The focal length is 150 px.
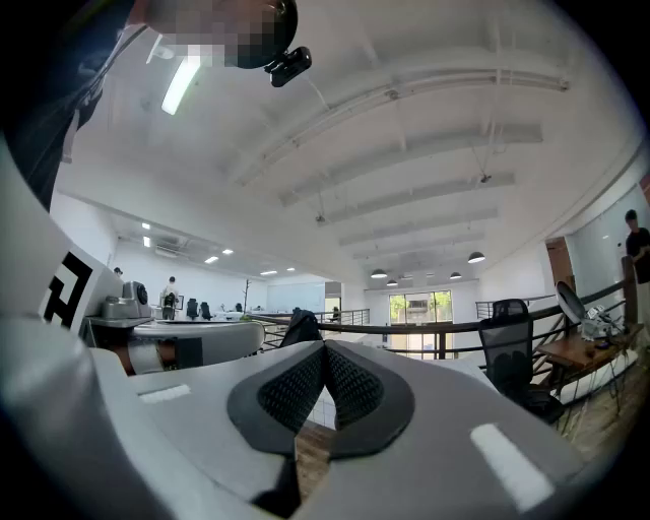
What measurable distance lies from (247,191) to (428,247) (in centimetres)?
502.1

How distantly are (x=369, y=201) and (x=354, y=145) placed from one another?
4.622ft

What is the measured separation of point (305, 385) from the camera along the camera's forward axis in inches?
2.91

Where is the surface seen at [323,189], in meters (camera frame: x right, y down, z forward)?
(-0.042, -1.405, 2.755)

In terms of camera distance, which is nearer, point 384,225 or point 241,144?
point 241,144

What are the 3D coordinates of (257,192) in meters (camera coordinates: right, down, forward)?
(-1.376, -1.429, 2.793)

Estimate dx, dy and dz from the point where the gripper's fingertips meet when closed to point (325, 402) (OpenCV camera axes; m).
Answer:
(0.006, 0.621, 0.484)

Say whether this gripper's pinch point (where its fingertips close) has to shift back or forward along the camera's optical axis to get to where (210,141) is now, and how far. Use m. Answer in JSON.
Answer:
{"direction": "forward", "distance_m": 1.411}

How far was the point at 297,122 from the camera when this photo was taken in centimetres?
149.8

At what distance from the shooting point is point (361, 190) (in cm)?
290.6

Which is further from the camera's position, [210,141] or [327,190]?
[327,190]

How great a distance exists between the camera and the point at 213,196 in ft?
7.258

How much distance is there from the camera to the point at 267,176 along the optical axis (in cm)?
243.8

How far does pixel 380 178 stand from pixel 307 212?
1784mm

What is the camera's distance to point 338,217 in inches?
145.59

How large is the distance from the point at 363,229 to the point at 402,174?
1933 millimetres

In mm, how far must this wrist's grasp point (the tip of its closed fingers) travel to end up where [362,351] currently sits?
37

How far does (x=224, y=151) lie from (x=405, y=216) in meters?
3.934

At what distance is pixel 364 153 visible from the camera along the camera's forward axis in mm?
2104

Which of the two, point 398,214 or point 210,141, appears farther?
point 398,214

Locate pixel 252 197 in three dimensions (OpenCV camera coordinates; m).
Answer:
(-1.466, -1.315, 2.769)

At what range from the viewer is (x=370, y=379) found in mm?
61

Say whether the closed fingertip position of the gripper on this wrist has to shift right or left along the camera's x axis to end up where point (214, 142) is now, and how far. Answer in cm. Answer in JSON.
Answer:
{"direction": "left", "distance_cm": 156.0}

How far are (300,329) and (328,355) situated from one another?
4.986 feet

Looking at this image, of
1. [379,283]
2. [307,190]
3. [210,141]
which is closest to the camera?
[210,141]

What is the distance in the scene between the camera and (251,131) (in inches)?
60.43

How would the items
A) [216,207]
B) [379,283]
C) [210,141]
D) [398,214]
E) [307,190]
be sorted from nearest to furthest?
[210,141] < [216,207] < [307,190] < [398,214] < [379,283]
